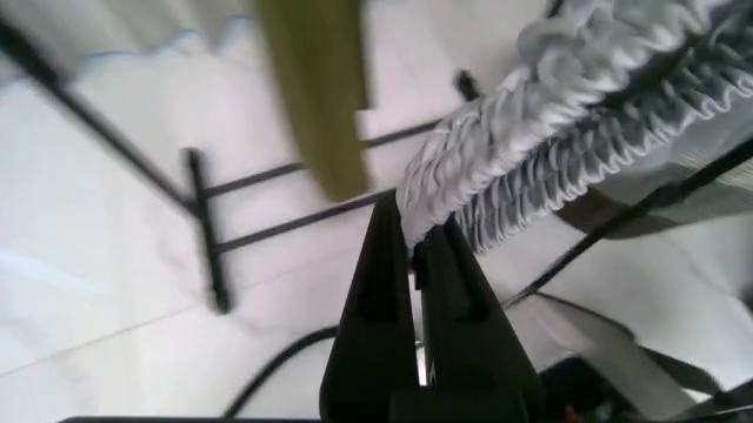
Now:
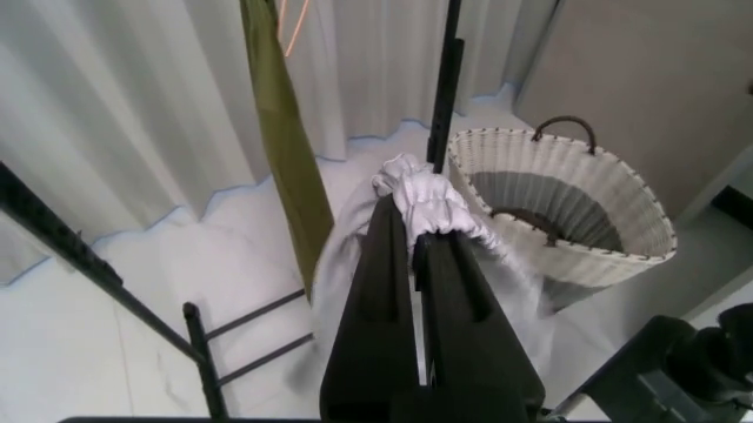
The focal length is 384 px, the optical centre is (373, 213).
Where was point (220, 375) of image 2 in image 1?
[221, 239]
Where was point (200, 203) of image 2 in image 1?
[213, 30]
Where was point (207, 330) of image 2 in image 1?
[211, 184]
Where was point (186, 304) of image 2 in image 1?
[189, 150]
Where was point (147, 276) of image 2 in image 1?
[145, 110]
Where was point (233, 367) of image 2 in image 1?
[238, 232]
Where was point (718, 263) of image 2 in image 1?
out of view
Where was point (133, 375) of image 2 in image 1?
[121, 222]
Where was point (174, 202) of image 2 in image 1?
[182, 25]
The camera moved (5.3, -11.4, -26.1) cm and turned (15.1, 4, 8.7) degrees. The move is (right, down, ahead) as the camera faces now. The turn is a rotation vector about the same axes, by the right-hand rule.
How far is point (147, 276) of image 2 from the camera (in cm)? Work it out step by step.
Match in image 1: (145, 110)
Lens distortion: small
Without the rotation = (145, 110) rotated by (-15.1, -4, -8.7) degrees = (107, 249)
Shift in x = 107 - 147 = -40 px
Pixels from centre = 107 - 373 = -266 px
Depth = (focal length * move right - pixels from centre * move ahead) / shift = (384 * 5.3 - (-266) * (-26.1)) / (-40) = (2035.2 - 6942.6) / (-40) = -4907.4 / (-40) = 122.7 cm
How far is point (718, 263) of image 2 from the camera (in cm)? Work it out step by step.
Match in image 1: out of view, so can't triangulate
Depth by eye ~ 123.3 cm
